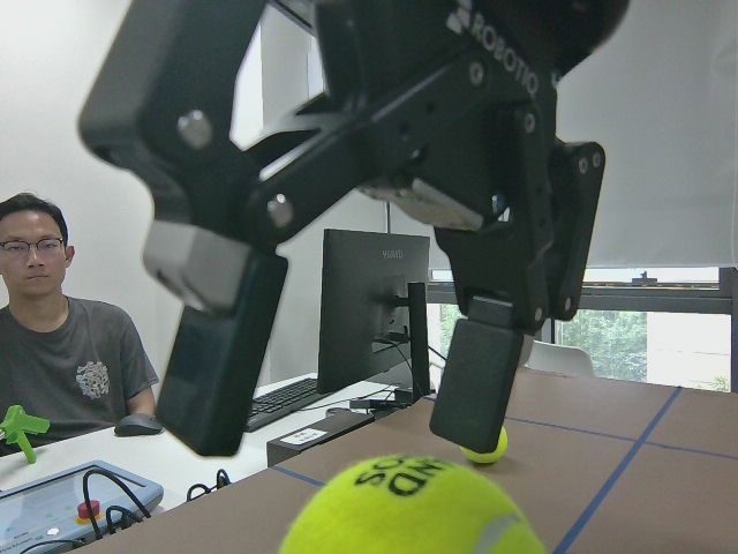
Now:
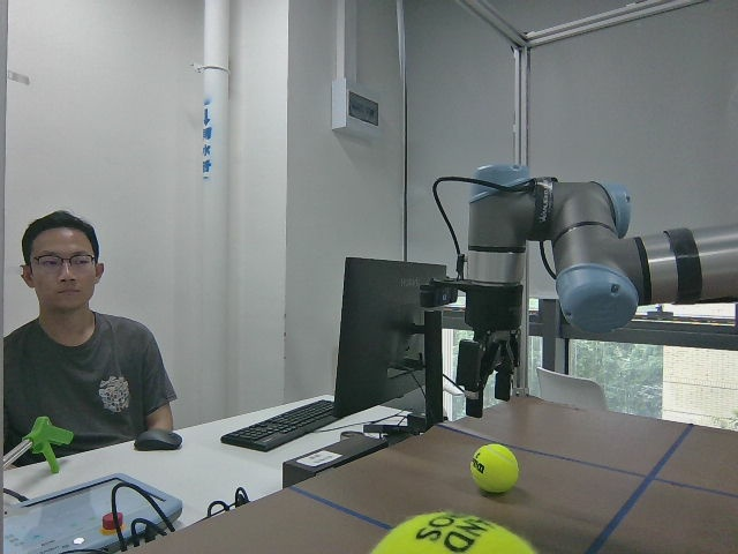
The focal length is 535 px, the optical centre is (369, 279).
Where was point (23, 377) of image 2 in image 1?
out of view
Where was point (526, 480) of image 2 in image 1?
[516, 450]
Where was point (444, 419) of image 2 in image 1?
[431, 392]
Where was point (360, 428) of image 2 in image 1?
[346, 405]
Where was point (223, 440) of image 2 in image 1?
hidden
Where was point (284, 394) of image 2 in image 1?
[270, 374]
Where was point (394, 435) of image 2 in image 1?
[381, 410]
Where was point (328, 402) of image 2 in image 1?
[313, 380]
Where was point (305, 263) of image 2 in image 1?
hidden
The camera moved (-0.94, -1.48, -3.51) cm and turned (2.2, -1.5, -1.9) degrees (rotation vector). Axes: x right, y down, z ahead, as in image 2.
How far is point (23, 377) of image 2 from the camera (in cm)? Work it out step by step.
In image 1: out of view, so can't triangulate
Depth by eye ≈ 134.5 cm
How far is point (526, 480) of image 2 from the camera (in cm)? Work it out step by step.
In image 1: (516, 450)
Lens distortion: small
Without the rotation = (516, 450) rotated by (-2.2, 1.5, 1.9) degrees = (527, 479)
Shift in x = 527 - 526 = 1 px, too small to triangulate
Depth by eye ≈ 82.2 cm
